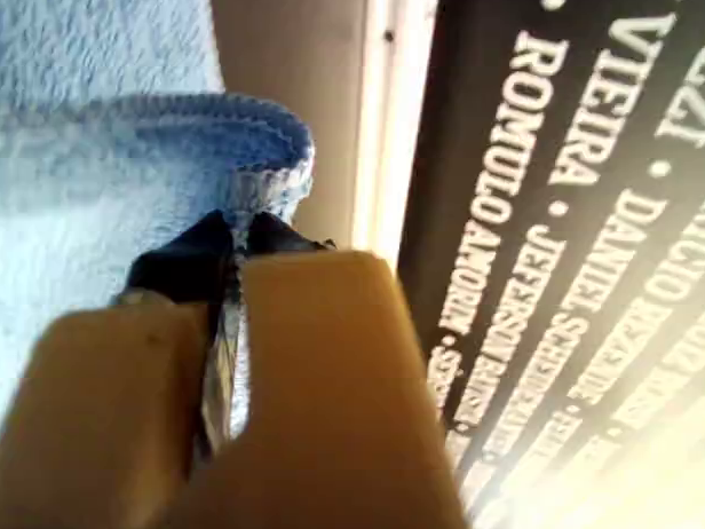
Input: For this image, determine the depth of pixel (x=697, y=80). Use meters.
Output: About 0.310 m
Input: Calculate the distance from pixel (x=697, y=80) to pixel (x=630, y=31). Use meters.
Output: About 0.044 m
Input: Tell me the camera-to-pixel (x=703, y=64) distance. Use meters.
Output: About 0.303 m
